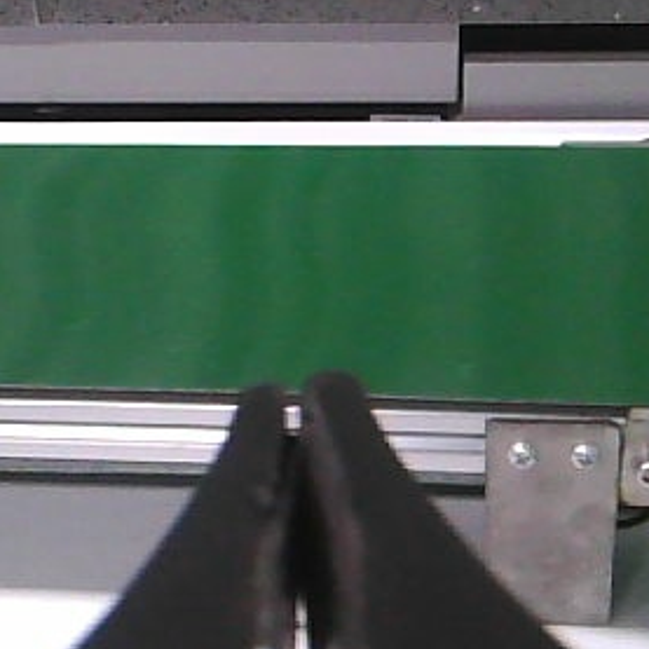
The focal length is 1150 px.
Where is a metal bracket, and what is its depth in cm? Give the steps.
Pixel: (554, 467)
Edge pixels: (487, 516), (613, 524)
Apparent size = sqrt((613 - 487)**2 + (524 - 516)**2) = 126 px
Physical size ~ 3.3 cm
Depth = focal length * physical size / apparent size = 1150 * 3.3 / 126 = 30.1 cm
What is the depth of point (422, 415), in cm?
30.1
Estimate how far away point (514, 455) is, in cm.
30.0
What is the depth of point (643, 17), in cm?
57.8
